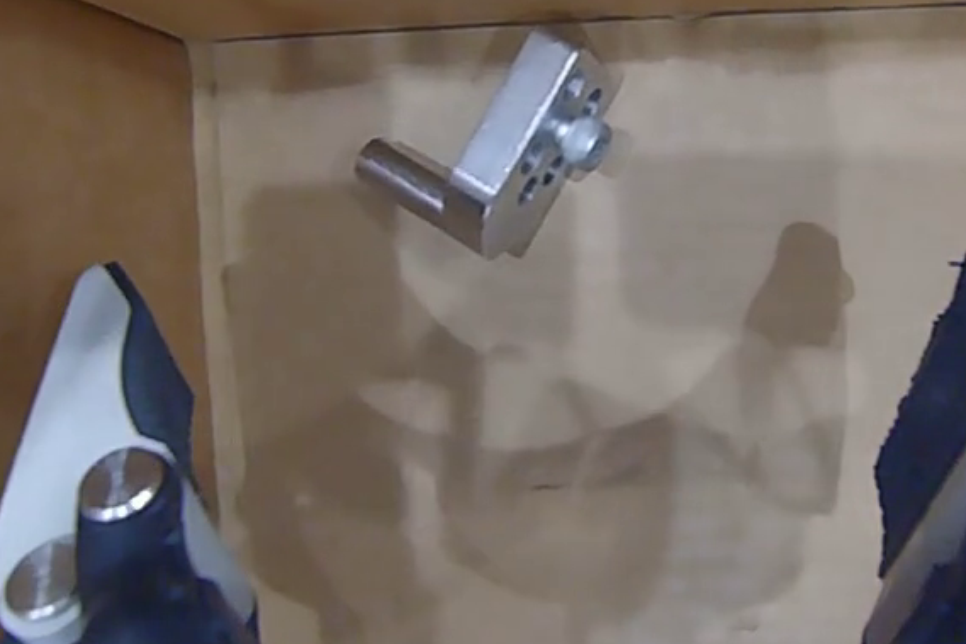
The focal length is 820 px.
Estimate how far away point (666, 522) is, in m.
0.165
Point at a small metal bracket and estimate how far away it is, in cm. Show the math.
Position in the image: (498, 153)
Edges: (424, 220), (579, 44)
Size in the image = √((579 - 424)² + (220 - 44)²) = 235 px
Real size ≈ 4.4 cm
Distance = focal length · real size / size in the image = 820 · 4.4 / 235 = 15.4 cm
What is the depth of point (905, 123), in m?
0.160
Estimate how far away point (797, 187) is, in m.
0.161
